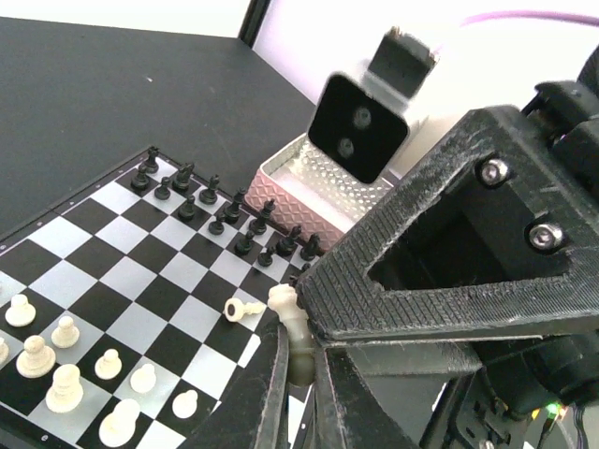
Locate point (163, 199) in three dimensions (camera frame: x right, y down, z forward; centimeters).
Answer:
(-13.7, -2.7, 36.5)

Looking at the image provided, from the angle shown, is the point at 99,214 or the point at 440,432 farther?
the point at 440,432

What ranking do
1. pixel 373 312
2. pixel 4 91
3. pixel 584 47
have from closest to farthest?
pixel 373 312 < pixel 4 91 < pixel 584 47

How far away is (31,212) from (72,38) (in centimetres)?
33.7

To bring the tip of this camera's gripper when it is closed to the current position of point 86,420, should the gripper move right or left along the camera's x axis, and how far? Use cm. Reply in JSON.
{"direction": "left", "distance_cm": 4.9}

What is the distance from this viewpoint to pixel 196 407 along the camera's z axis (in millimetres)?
250

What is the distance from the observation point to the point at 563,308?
0.082 meters

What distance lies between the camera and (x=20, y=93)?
0.397m

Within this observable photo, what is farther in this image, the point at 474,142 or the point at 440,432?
the point at 440,432

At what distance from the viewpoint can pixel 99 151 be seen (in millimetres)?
391

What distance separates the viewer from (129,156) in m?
0.386

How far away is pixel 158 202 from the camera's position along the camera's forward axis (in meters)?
0.361

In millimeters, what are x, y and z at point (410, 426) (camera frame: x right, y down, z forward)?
(102, 186, 339)

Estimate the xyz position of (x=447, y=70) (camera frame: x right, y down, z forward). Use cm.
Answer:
(25.1, -26.8, 62.3)

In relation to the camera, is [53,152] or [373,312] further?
[53,152]

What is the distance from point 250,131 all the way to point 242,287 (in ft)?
0.983

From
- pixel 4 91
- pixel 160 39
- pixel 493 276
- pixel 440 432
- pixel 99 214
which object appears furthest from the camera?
pixel 160 39

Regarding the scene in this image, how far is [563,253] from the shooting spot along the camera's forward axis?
9.0 cm

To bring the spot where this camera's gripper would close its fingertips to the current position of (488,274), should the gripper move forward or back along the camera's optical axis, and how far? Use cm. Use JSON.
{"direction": "forward", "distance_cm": 3.5}

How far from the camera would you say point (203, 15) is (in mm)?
722

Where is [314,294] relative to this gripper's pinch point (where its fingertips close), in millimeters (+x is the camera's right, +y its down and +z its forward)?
(2, -18, -15)

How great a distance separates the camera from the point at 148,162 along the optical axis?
37.7 cm

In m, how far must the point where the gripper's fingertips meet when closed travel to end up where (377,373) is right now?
0.032

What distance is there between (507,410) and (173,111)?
514 mm

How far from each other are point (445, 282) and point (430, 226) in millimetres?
23
